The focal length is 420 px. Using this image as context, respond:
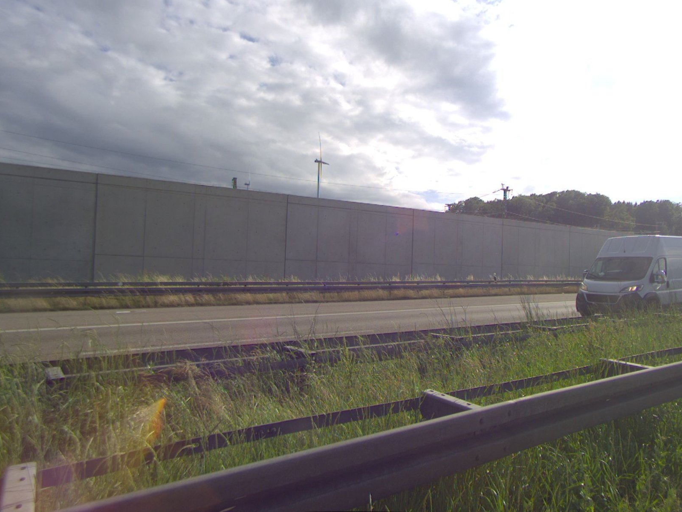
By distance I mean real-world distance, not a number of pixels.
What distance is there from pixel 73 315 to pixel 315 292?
10.4 meters

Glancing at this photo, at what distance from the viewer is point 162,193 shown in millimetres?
22595

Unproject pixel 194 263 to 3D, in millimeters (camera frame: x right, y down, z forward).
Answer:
(-8040, 407, 23346)

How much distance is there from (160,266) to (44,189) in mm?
6017

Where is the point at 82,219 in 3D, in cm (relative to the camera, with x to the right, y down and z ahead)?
(-1247, -171, 2083)

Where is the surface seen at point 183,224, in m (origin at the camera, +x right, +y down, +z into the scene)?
(-8.52, -1.65, 23.11)

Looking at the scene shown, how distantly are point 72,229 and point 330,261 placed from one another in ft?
46.3

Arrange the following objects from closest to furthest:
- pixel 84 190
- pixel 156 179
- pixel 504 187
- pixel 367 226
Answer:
1. pixel 84 190
2. pixel 156 179
3. pixel 367 226
4. pixel 504 187

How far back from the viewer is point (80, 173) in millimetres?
20785

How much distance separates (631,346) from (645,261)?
496 inches

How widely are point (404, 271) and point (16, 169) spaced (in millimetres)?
22837

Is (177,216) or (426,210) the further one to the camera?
(426,210)

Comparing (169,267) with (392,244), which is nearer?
(169,267)

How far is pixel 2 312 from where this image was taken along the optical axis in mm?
13081

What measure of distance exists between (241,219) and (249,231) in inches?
31.1

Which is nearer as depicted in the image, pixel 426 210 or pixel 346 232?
pixel 346 232

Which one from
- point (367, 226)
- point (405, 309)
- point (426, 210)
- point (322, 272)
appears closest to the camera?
point (405, 309)

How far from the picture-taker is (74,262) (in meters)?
20.7

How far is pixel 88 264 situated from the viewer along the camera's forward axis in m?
20.9

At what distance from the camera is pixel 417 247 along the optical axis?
31399 millimetres

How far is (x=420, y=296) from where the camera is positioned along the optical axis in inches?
875

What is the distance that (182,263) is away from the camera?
23.1 meters

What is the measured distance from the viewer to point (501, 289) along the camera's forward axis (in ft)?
87.6
